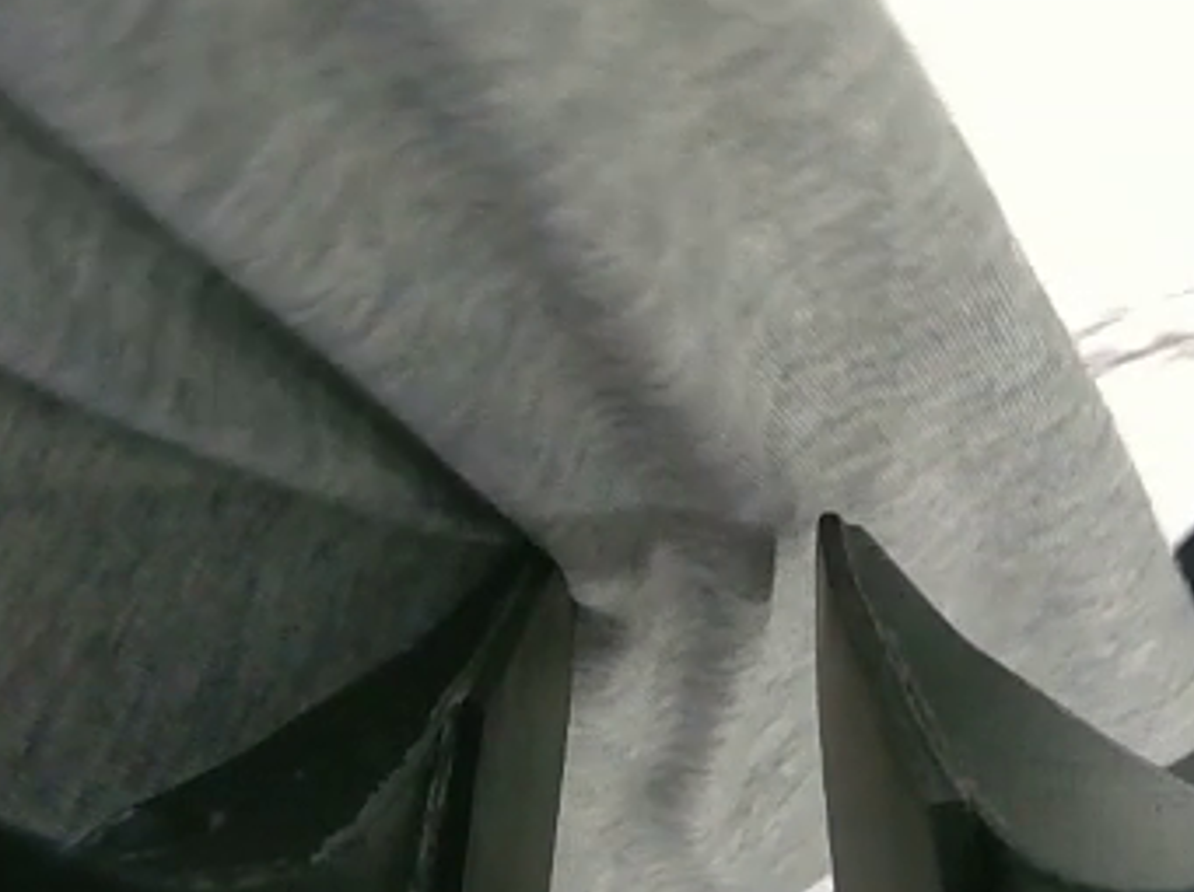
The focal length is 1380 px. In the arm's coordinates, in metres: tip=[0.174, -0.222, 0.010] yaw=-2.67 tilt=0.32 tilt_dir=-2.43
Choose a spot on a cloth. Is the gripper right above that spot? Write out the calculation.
Cloth: pixel (260, 64)
Where the gripper would land: (685, 553)
Gap right in the picture ≈ -0.029 m
Gap up in the picture ≈ 0.068 m
Picture right, in the arm's axes = (cos(yaw), sin(yaw)) = (cos(-2.67), sin(-2.67)) = (-0.891, -0.454)
Picture up, in the arm's axes = (-sin(yaw), cos(yaw)) = (0.454, -0.891)
Move = gap right × picture right + gap up × picture up = -0.029 × (-0.891, -0.454) + 0.068 × (0.454, -0.891) = (0.057, -0.047) m
Target = tip + move = (0.174, -0.222) + (0.057, -0.047) = (0.231, -0.269) m
Length of the move = √(0.057² + (-0.047)²) = 0.074 m
Lined up (within 0.02 m)? 0.074 ≥ 0.02, so no
